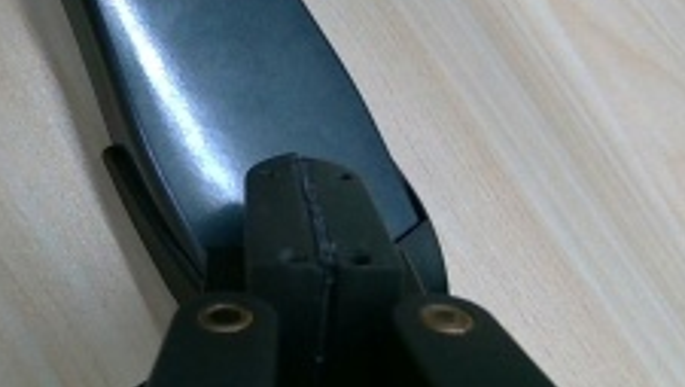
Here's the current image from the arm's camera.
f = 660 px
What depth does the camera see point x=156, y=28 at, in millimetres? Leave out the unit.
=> 116
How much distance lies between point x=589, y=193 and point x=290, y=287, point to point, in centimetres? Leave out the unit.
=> 11.9
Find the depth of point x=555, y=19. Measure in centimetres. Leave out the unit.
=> 19.2
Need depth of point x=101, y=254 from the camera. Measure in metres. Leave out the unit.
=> 0.113
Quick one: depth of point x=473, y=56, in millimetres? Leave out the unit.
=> 172
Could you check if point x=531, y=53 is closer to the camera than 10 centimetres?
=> no
